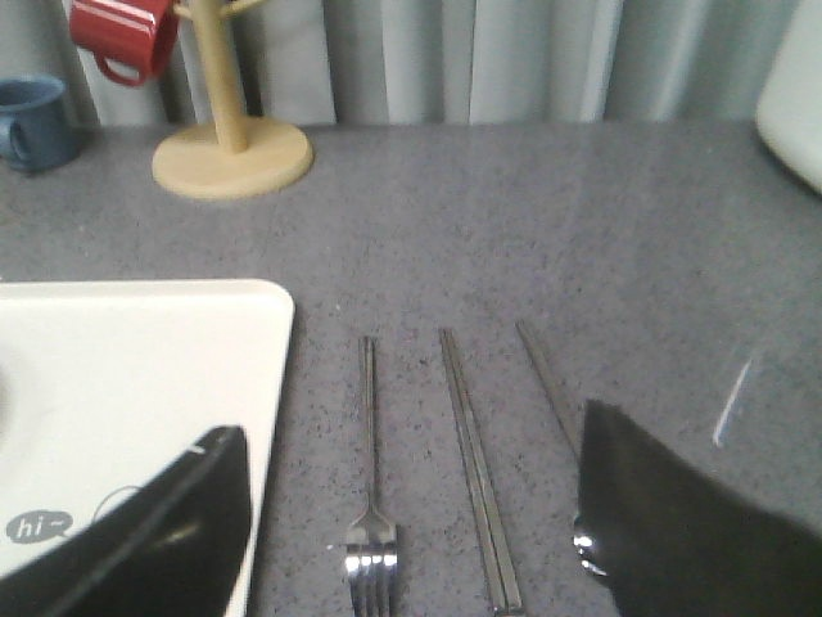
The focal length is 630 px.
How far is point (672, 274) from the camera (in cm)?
47.7
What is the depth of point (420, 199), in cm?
55.8
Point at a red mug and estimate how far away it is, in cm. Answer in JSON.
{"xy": [132, 32], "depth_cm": 50.1}
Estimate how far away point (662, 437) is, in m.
0.363
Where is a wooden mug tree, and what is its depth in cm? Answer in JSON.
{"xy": [240, 154], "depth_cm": 59.6}
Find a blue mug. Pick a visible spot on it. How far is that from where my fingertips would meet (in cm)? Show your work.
Where the fingertips would meet: at (423, 467), depth ≈ 11.7 cm
Blue mug: at (39, 140), depth ≈ 57.7 cm
Ahead = object depth - fingertip depth = 57.7 - 11.7 = 46.0 cm
Right of the fingertips ≈ -33.6 cm
Down from the fingertips ≈ -17.0 cm
Distance = √(ahead² + right² + down²) = √(46.0² + (-33.6)² + (-17.0)²) = 59.4 cm
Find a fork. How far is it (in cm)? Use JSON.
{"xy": [373, 534], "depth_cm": 30.4}
